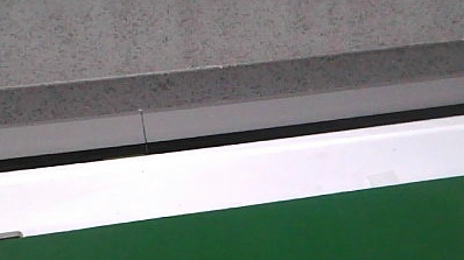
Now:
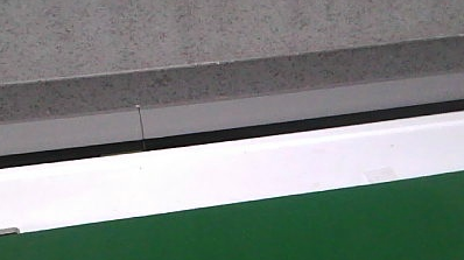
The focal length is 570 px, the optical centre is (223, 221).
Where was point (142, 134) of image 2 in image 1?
[145, 138]
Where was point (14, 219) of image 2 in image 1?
[17, 223]
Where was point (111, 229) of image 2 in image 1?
[113, 233]
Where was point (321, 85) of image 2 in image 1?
[323, 89]
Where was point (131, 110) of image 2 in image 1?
[133, 113]
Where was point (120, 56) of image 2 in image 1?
[123, 60]
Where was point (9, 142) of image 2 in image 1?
[12, 146]
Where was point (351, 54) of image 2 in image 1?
[353, 58]
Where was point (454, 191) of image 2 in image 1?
[456, 196]
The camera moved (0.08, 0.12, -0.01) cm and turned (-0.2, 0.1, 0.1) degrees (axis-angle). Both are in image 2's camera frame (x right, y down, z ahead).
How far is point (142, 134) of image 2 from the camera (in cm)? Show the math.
Same point in image 1: (145, 138)
Lens distortion: small
Corrected for the turn = (145, 138) rotated by (0.2, -0.1, -0.1) degrees = (144, 136)
Parallax in x = 144 - 142 = 2 px, too small to triangulate
Depth by eye ≈ 59.3 cm
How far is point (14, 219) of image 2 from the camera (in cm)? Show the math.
Same point in image 1: (17, 223)
Lens distortion: small
Corrected for the turn = (17, 223) rotated by (0.2, -0.1, -0.1) degrees = (16, 221)
Parallax in x = 16 - 14 = 2 px, too small to triangulate
Depth by eye ≈ 52.9 cm
